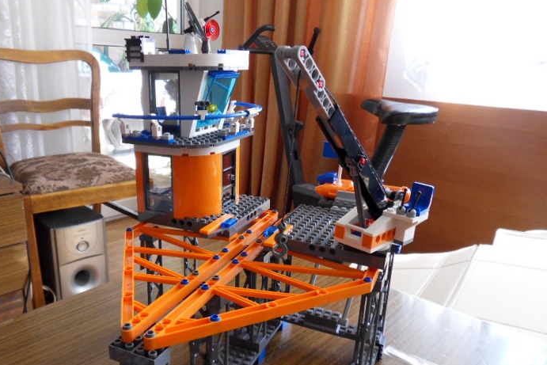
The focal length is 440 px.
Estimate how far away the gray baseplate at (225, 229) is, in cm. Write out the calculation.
Opposite edges: (140, 219), (268, 199)
Actual size ≈ 13.1 cm
Size in the image = √((268 - 140)² + (219 - 199)²) = 130 px
Depth = focal length × actual size / size in the image = 440 × 13.1 / 130 = 44.3 cm
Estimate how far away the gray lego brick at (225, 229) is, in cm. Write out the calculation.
Opposite edges: (142, 222), (269, 201)
Actual size ≈ 13.0 cm
Size in the image = √((269 - 142)² + (222 - 201)²) = 129 px
Depth = focal length × actual size / size in the image = 440 × 13.0 / 129 = 44.3 cm
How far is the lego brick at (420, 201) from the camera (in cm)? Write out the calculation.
Opposite edges: (422, 182), (412, 216)
Actual size ≈ 2.7 cm
Size in the image = √((422 - 412)² + (216 - 182)²) = 35 px
Depth = focal length × actual size / size in the image = 440 × 2.7 / 35 = 33.9 cm
